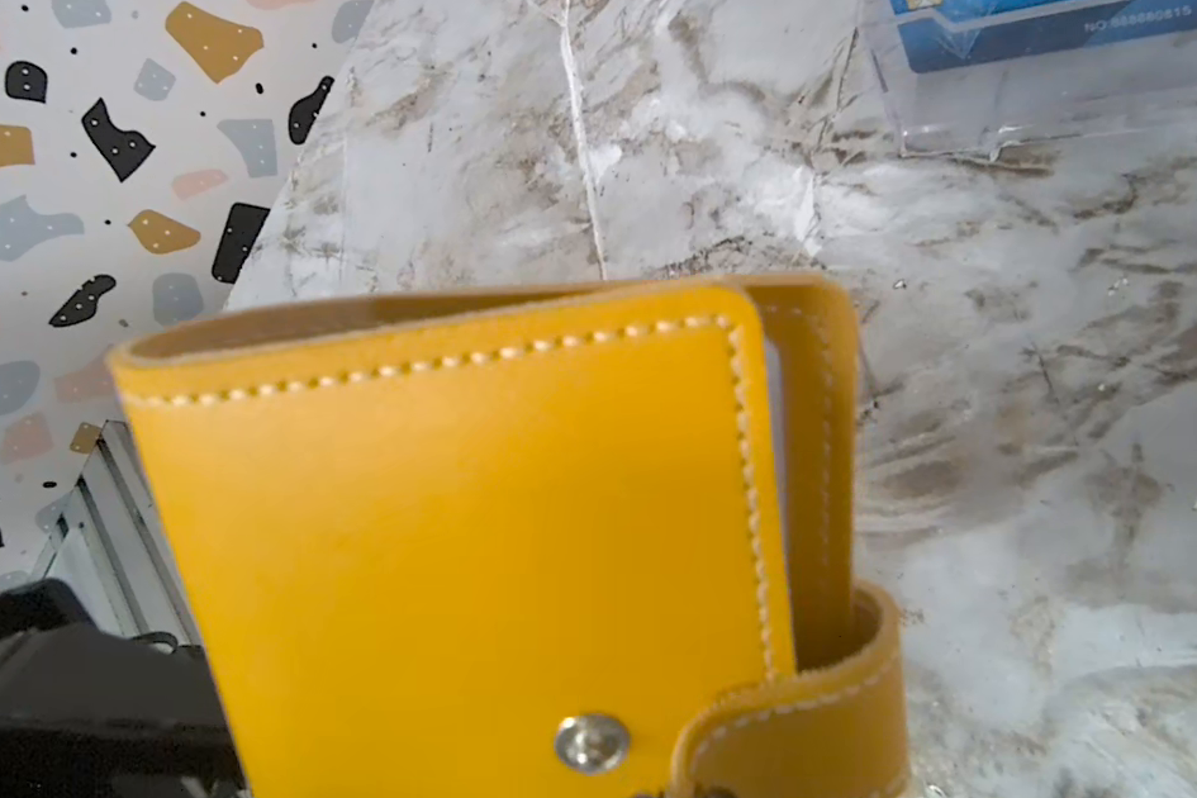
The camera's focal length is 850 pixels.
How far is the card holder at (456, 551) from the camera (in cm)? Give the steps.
Real size ~ 8.2 cm
Opposite edges: (219, 690), (899, 632)
Apparent size = sqrt((899 - 219)**2 + (690 - 632)**2) = 682 px
Distance = focal length * real size / apparent size = 850 * 8.2 / 682 = 10.2 cm
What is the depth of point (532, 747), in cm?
10.2
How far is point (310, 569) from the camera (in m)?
0.10
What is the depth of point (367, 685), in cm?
10.0
